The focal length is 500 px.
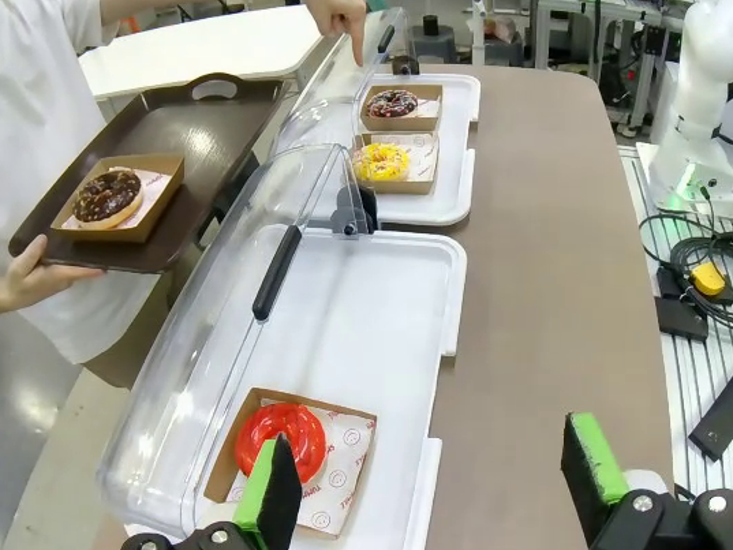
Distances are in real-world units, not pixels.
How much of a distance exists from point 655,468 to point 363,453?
0.306m

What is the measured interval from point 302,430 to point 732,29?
0.870 meters

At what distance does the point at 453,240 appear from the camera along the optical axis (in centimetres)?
62.9

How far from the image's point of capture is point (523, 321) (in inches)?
22.28

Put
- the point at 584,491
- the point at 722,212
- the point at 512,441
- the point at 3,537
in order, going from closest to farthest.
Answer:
the point at 584,491 → the point at 512,441 → the point at 722,212 → the point at 3,537

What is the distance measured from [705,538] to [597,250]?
2.016 ft

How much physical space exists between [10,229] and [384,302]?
48.1cm

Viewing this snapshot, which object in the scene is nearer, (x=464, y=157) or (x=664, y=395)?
(x=664, y=395)

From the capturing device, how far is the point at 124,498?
31.5 centimetres

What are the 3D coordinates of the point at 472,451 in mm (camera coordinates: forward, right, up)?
(468, 106, -177)

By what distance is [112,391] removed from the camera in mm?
1608

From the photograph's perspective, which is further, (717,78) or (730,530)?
(717,78)

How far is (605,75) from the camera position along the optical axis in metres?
2.402

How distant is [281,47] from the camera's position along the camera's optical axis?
129.5 cm

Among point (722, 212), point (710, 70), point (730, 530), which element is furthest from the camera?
point (722, 212)

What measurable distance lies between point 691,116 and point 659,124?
154.3 cm

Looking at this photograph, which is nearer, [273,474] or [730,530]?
[730,530]

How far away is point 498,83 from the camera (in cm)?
95.8

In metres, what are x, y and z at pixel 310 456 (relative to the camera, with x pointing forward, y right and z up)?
(0.451, -0.055, -0.173)

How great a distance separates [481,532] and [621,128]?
2.477 m

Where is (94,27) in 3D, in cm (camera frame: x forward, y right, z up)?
(55.2, -37.5, 34.2)

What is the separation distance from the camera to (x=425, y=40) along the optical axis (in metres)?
2.483

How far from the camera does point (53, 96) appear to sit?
1.755 feet
